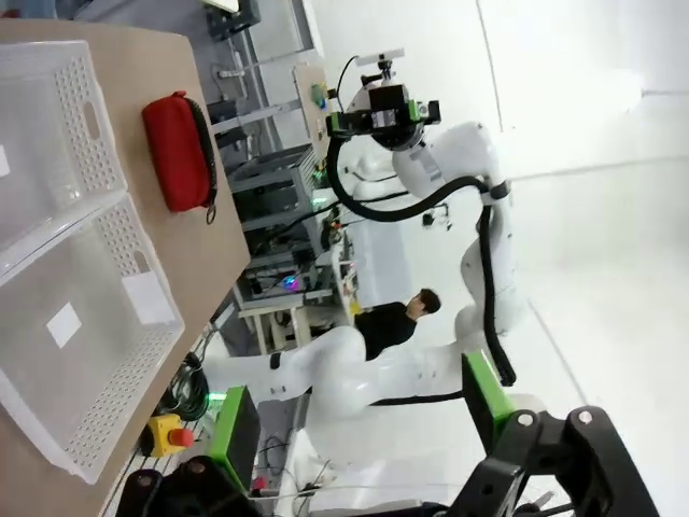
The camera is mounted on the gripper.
Estimate depth: the spot at pixel [235, 465]. In feet, please. Leave out the unit.
Answer:
0.3
Estimate depth: the spot at pixel [447, 52]. In feet, please. Leave out the unit.
Answer:
11.3
Estimate depth: the spot at pixel [123, 109]. In feet, please. Leave out the unit.
Answer:
1.8
Estimate depth: the spot at pixel [113, 297]. In feet, please. Leave out the unit.
Answer:
1.6
